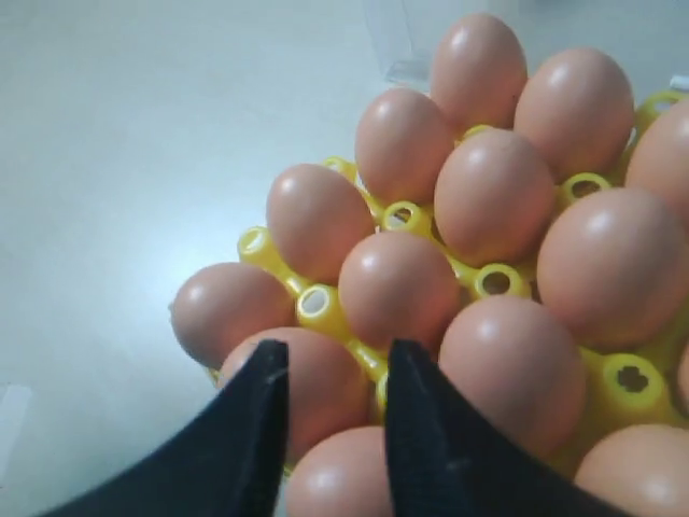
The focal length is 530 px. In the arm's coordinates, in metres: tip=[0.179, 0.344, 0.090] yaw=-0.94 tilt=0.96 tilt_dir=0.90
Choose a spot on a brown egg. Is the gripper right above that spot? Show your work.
Brown egg: at (405, 139)
Spot straight below the gripper: (431, 457)
Gap right in the image ~ 0.010 m (as if seen from straight overhead; perspective puts the point's pixel left of the landing spot)
Gap up in the image ~ 0.108 m
Image right, in the arm's axes = (cos(yaw), sin(yaw)) = (cos(-0.94), sin(-0.94)) = (0.590, -0.808)
Image up, in the arm's axes = (-sin(yaw), cos(yaw)) = (0.808, 0.590)
Move = gap right * image right + gap up * image up = 0.010 * (0.590, -0.808) + 0.108 * (0.808, 0.590) = (0.093, 0.056) m
New position = tip + move = (0.179, 0.344) + (0.093, 0.056) = (0.272, 0.400) m
Distance to move = sqrt(0.093**2 + 0.056**2) = 0.109 m
Lined up (within 0.02 m)? 0.109 >= 0.02, so no
